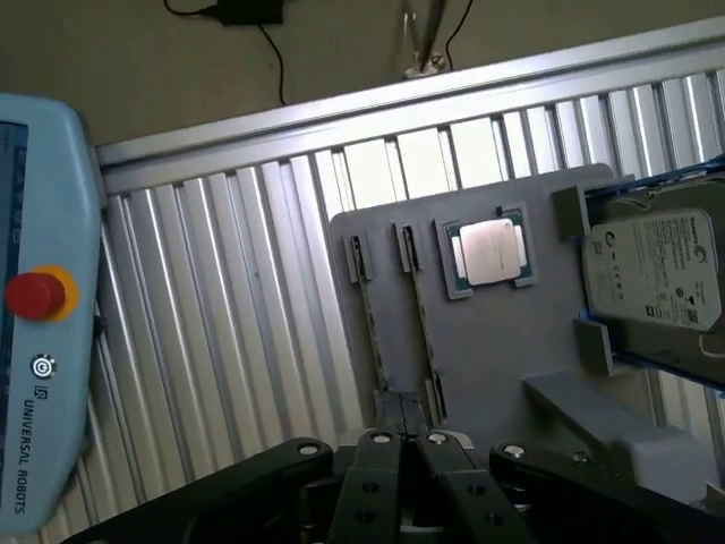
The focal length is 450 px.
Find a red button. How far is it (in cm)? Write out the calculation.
Location: (34, 294)
Edges: (35, 273), (35, 320)
Size in pixels = 320 - 273 = 47 px
Physical size ≈ 2.8 cm
Distance from the camera = focal length · physical size / size in pixels = 450 · 2.8 / 47 = 26.8 cm
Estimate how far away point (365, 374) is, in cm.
33.2
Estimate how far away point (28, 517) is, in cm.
30.0
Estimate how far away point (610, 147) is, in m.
0.329
